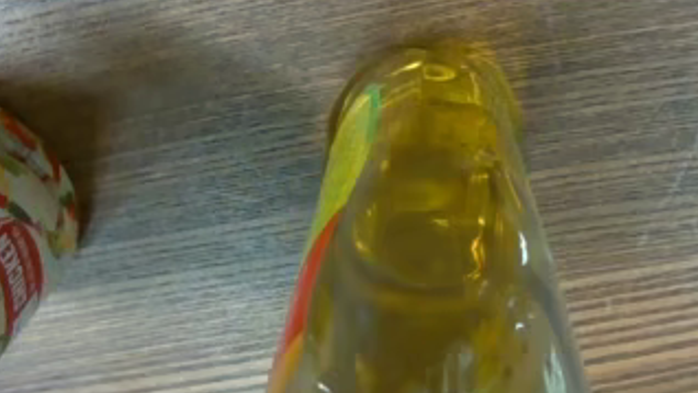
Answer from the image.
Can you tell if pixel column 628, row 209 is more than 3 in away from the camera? Yes.
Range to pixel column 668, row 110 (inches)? 6.6 in.
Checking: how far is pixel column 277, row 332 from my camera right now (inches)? 8.4 in.
